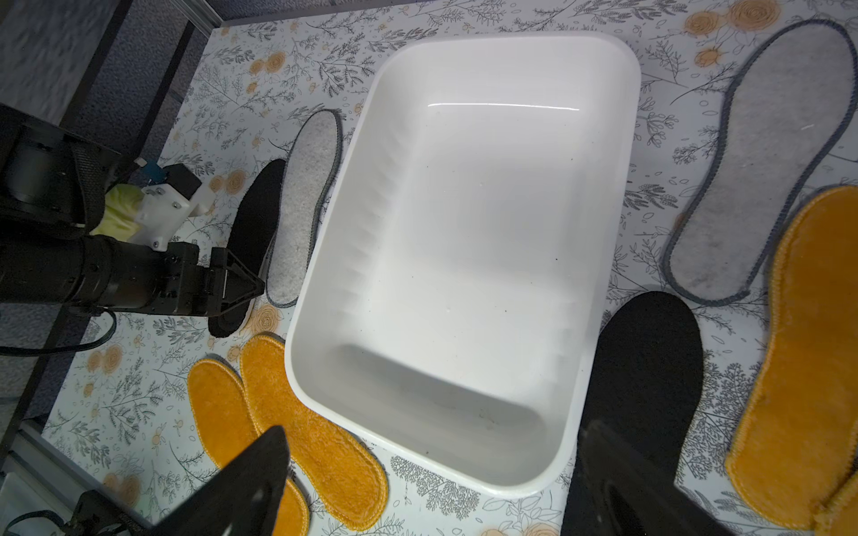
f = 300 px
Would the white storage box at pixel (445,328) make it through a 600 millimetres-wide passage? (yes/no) Yes.
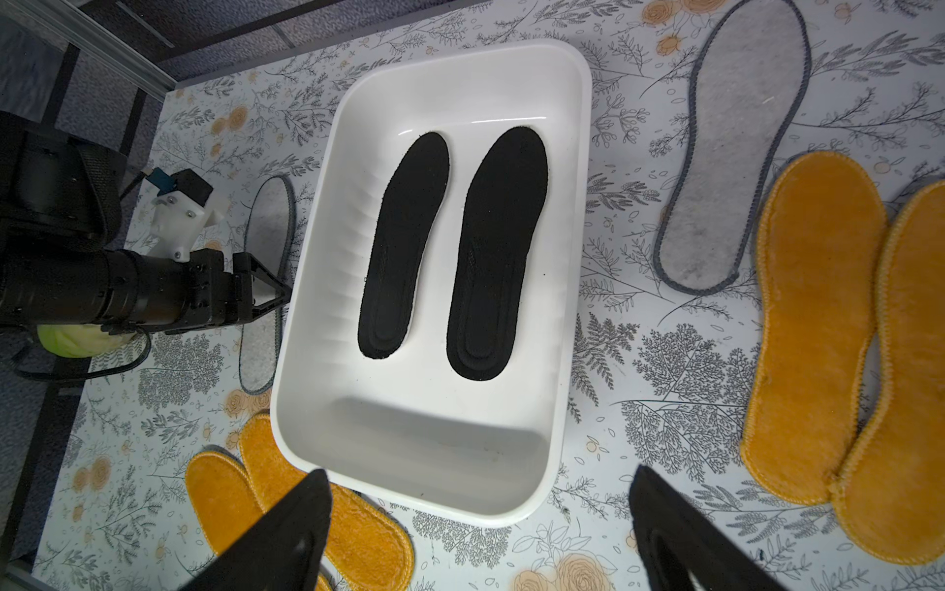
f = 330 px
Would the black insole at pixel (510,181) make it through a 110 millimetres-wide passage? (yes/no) Yes.
